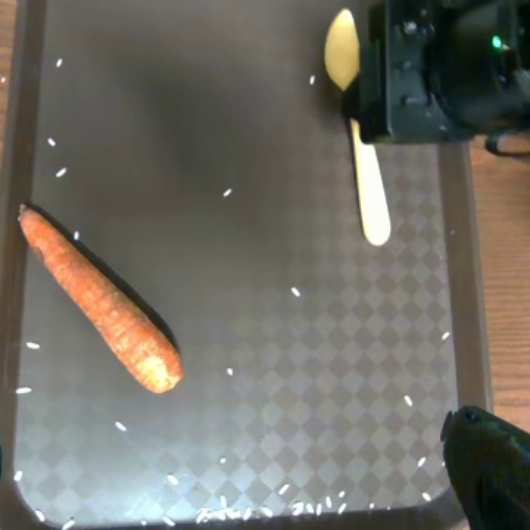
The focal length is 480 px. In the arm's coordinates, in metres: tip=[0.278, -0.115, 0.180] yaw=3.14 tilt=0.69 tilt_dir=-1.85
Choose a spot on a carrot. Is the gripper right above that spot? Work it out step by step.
Carrot: at (142, 346)
Spot straight below the gripper: (149, 389)
Error right in the image: about -0.005 m
Error up in the image: about 0.022 m
Image right, in the arm's axes = (cos(yaw), sin(yaw)) = (cos(3.14), sin(3.14)) = (-1.000, 0.002)
Image up, in the arm's axes = (-sin(yaw), cos(yaw)) = (-0.002, -1.000)
Move = error right * image right + error up * image up = -0.005 * (-1.000, 0.002) + 0.022 * (-0.002, -1.000) = (0.005, -0.022) m
New position = tip + move = (0.278, -0.115) + (0.005, -0.022) = (0.283, -0.137) m
Distance to move = sqrt(0.005^2 + (-0.022)^2) = 0.023 m
Lined up (within 0.02 m)? 0.023 >= 0.02, so no
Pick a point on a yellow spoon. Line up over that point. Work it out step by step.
Yellow spoon: at (340, 52)
Spot straight below the gripper: (149, 389)
Error right in the image: about 0.120 m
Error up in the image: about 0.218 m
Image right, in the arm's axes = (cos(yaw), sin(yaw)) = (cos(3.14), sin(3.14)) = (-1.000, 0.002)
Image up, in the arm's axes = (-sin(yaw), cos(yaw)) = (-0.002, -1.000)
Move = error right * image right + error up * image up = 0.120 * (-1.000, 0.002) + 0.218 * (-0.002, -1.000) = (-0.120, -0.218) m
New position = tip + move = (0.278, -0.115) + (-0.120, -0.218) = (0.158, -0.333) m
Distance to move = sqrt((-0.120)^2 + (-0.218)^2) = 0.249 m
Lined up already (within 0.02 m)? 0.249 >= 0.02, so no
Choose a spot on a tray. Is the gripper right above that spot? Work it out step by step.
Tray: at (174, 90)
Spot straight below the gripper: (149, 389)
Error right in the image: about 0.011 m
Error up in the image: about 0.186 m
Image right, in the arm's axes = (cos(yaw), sin(yaw)) = (cos(3.14), sin(3.14)) = (-1.000, 0.002)
Image up, in the arm's axes = (-sin(yaw), cos(yaw)) = (-0.002, -1.000)
Move = error right * image right + error up * image up = 0.011 * (-1.000, 0.002) + 0.186 * (-0.002, -1.000) = (-0.011, -0.186) m
New position = tip + move = (0.278, -0.115) + (-0.011, -0.186) = (0.267, -0.301) m
Distance to move = sqrt((-0.011)^2 + (-0.186)^2) = 0.186 m
Lined up (within 0.02 m)? 0.186 >= 0.02, so no
